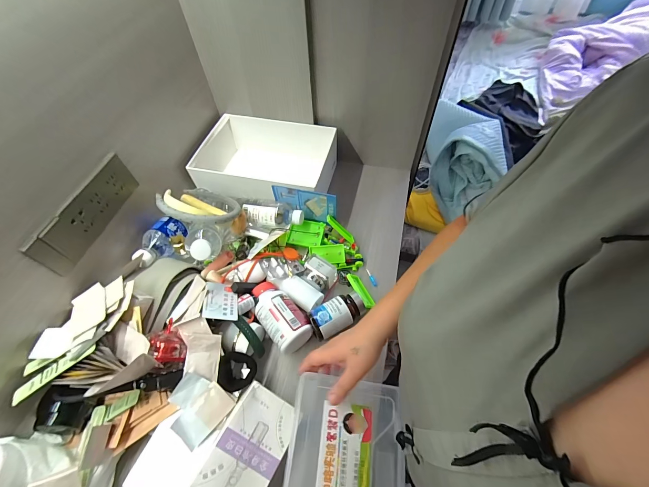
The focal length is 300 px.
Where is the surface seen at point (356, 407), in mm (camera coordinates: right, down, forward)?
(46, 231, 422)

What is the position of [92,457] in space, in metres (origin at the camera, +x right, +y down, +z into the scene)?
(-0.319, 0.295, 0.411)

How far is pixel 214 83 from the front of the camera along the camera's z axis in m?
0.705

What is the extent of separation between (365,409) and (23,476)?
0.438m

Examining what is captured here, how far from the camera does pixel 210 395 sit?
451mm

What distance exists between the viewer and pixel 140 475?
1.362 feet

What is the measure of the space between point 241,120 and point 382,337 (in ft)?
2.087

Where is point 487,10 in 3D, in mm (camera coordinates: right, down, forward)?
(867, -1238, 1585)

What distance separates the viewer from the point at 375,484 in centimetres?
38.6

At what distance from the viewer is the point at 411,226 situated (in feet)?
3.196

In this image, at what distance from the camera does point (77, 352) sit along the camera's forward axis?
0.409m

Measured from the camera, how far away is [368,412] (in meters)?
0.421

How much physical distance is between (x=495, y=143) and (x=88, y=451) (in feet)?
3.550

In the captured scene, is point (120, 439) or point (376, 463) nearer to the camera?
point (376, 463)

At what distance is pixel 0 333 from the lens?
1.372ft

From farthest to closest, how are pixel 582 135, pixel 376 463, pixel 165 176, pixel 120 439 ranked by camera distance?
pixel 165 176 → pixel 120 439 → pixel 376 463 → pixel 582 135

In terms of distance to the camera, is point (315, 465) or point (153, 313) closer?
point (315, 465)

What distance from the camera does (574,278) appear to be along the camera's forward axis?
17.0 centimetres

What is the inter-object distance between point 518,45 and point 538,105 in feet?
1.867

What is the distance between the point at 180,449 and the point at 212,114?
2.256 feet

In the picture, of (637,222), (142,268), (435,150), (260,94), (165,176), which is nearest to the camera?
(637,222)

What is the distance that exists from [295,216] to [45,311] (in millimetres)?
438

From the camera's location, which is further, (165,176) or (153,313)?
(165,176)
